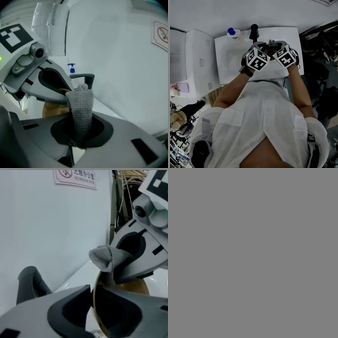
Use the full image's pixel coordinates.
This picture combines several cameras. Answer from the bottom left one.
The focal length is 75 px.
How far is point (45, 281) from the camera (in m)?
0.239
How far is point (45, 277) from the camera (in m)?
0.238
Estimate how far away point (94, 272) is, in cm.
34.4
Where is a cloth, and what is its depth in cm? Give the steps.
Position in the image: (105, 257)
Edges: (99, 268), (115, 247)
Size in pixels = sqrt((115 - 99)^2 + (268 - 247)^2) = 26 px
Physical size: about 3.3 cm
Depth = focal length * physical size / size in pixels = 75 * 3.3 / 26 = 9.5 cm
